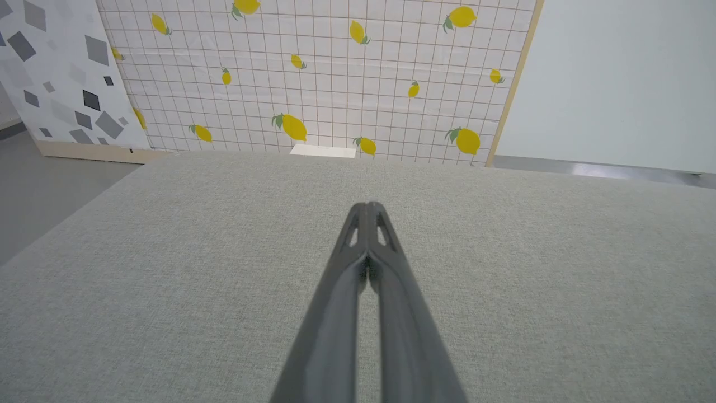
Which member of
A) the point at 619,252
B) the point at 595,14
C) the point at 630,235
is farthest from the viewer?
the point at 595,14

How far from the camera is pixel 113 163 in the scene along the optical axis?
3.664ft

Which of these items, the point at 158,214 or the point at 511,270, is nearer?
the point at 511,270

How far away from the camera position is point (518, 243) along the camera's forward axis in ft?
0.910

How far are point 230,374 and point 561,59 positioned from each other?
1.218 m

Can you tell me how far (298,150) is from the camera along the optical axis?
3.159 ft

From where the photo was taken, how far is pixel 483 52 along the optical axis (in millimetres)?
771

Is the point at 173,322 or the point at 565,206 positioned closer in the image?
the point at 173,322

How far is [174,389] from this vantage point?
16.7 cm

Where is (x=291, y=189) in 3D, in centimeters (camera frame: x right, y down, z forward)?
(-8.4, -0.4, 35.2)

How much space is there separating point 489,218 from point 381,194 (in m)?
0.129

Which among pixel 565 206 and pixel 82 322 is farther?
pixel 565 206

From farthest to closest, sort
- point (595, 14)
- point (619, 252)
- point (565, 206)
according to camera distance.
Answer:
1. point (595, 14)
2. point (565, 206)
3. point (619, 252)

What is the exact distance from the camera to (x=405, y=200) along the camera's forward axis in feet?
1.109

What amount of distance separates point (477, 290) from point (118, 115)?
1.297 m

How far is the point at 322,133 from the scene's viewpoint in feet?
3.134

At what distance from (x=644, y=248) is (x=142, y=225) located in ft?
1.789

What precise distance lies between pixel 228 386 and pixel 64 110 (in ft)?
4.605

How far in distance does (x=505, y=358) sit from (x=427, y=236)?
0.405 feet

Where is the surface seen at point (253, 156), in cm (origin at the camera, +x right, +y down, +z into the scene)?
(-16.8, -5.8, 44.5)

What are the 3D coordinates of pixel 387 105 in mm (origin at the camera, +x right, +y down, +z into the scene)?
(99, -280, 881)

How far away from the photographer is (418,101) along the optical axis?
86.4cm

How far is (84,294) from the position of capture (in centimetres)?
21.9
